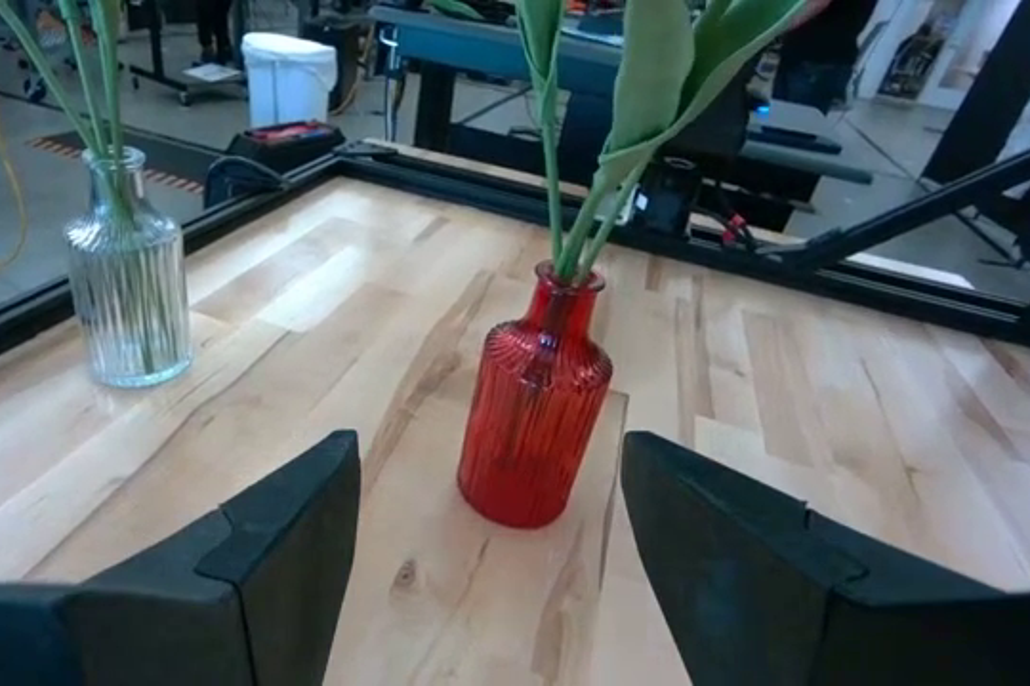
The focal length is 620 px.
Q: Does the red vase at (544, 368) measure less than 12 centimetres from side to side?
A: Yep.
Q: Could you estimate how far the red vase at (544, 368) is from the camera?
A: 10 inches.
